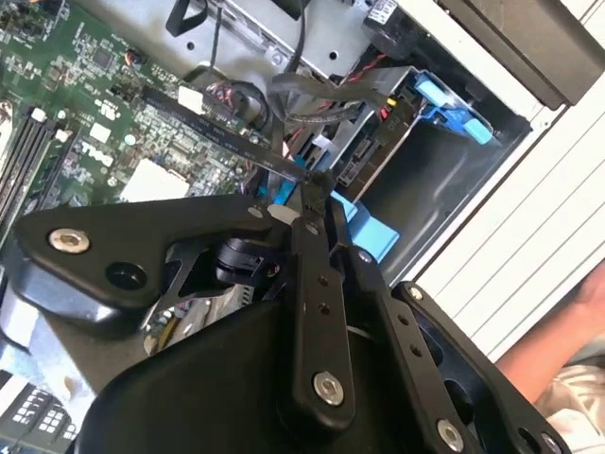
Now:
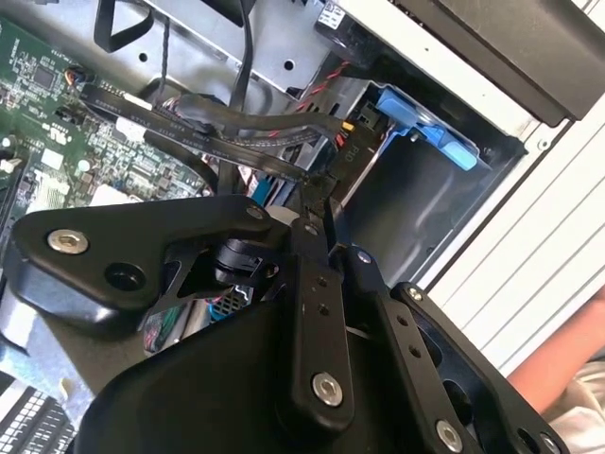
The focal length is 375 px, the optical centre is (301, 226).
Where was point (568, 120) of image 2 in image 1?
[565, 105]
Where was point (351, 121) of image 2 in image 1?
[394, 98]
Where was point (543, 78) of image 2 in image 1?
[547, 70]
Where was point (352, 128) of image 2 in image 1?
[394, 103]
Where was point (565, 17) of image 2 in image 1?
[567, 24]
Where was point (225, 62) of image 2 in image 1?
[263, 55]
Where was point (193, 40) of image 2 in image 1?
[237, 33]
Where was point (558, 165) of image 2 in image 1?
[548, 167]
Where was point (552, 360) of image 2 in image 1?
[536, 355]
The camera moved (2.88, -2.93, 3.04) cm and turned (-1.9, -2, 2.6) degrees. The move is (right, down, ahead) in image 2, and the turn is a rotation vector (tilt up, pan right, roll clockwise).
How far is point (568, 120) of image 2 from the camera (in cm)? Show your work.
Same point in image 1: (565, 105)
Lens distortion: small
With the camera's turn undone = (565, 105) rotated by (1.9, 2, -2.6) degrees = (582, 75)
Parallax in y = 75 - 120 = -45 px
Pixels from centre = 75 - 226 = -151 px
Depth = (focal length * move down - pixels from centre * move ahead) / parallax = (375 * (-2.93) - (-151) * 3.04) / (-45) = (-1098.75 - (-459.04)) / (-45) = -639.71 / (-45) = 14.2 cm
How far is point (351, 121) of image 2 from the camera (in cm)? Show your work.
Same point in image 1: (394, 98)
Lens distortion: small
With the camera's turn undone = (394, 98) rotated by (1.9, 2, -2.6) degrees = (403, 78)
Parallax in x = 403 - 351 = 52 px
Pixels from centre = 403 - 301 = 102 px
Depth = (focal length * move right - pixels from centre * move ahead) / parallax = (375 * 2.88 - 102 * 3.04) / 52 = (1080 - 310.08) / 52 = 769.92 / 52 = 14.8 cm
